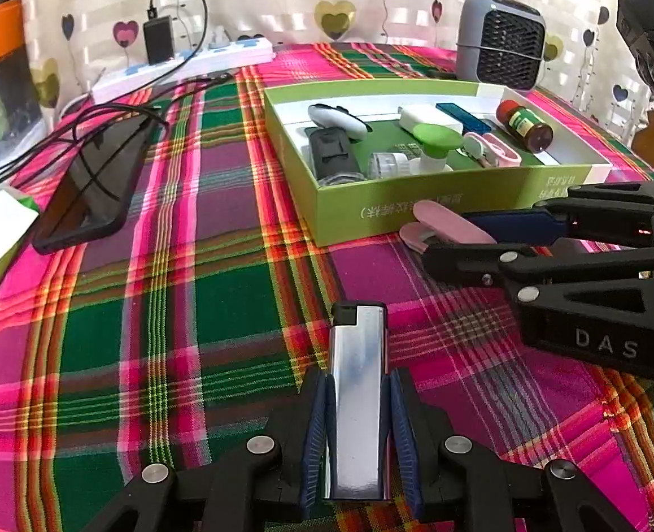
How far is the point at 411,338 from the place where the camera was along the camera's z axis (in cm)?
13.9

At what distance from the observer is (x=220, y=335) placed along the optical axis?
139mm

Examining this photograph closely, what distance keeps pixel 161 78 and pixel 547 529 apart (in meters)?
0.517

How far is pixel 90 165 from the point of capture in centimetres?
22.3

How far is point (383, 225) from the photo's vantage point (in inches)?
6.79

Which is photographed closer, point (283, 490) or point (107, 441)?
point (283, 490)

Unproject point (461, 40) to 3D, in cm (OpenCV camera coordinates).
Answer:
(14.8, -26.5, 32.0)

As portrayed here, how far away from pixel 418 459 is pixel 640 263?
0.090 metres

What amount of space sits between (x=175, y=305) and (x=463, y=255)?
0.128 m

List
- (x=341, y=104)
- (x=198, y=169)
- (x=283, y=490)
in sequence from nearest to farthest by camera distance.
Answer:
(x=283, y=490) → (x=198, y=169) → (x=341, y=104)

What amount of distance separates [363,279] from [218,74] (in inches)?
14.54

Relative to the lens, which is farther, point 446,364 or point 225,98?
point 225,98

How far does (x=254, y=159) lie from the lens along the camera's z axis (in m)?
0.230

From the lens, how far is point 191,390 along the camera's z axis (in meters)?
0.122

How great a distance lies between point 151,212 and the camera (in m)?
0.193

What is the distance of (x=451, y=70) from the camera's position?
411 mm

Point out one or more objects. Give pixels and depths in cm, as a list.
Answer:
- silver lighter (358, 397): 11.2 cm

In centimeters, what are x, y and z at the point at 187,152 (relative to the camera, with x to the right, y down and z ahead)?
(-10.7, -8.7, 24.0)
